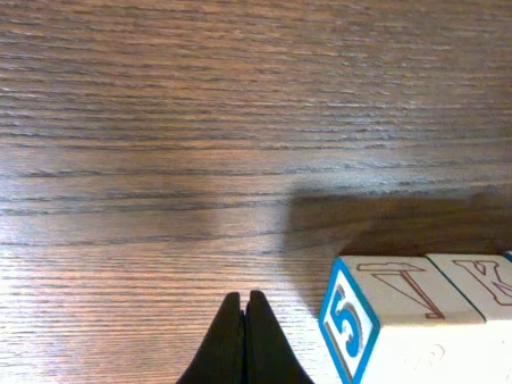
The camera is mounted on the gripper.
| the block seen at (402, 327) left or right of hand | right |
